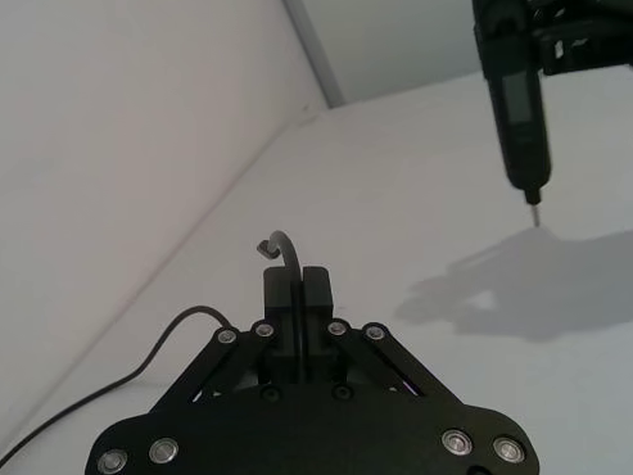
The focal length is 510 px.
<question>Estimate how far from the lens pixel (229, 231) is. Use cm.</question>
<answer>roughly 60.3 cm</answer>
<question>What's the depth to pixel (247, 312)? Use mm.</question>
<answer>roughly 454 mm</answer>
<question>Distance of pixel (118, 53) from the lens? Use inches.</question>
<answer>roughly 21.1 in</answer>
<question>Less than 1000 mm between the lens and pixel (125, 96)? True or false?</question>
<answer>true</answer>
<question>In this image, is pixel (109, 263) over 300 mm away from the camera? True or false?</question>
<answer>true</answer>
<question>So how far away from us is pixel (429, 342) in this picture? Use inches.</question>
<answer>roughly 14.0 in</answer>
